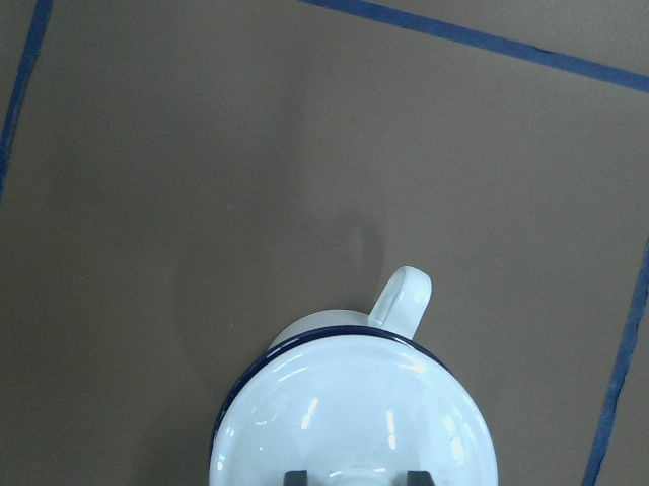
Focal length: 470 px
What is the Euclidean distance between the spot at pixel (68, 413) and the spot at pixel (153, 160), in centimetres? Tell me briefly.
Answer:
16.5 centimetres
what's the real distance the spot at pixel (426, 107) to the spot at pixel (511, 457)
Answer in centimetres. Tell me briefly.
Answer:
Close to 22.3 centimetres.
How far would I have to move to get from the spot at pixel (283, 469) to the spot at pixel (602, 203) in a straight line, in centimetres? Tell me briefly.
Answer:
roughly 24.6 centimetres
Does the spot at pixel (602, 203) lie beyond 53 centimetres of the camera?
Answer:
No.
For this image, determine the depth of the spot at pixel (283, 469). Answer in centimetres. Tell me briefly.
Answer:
17.4 centimetres, roughly.
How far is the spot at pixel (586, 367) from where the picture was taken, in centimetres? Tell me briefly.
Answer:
Approximately 29.1 centimetres.
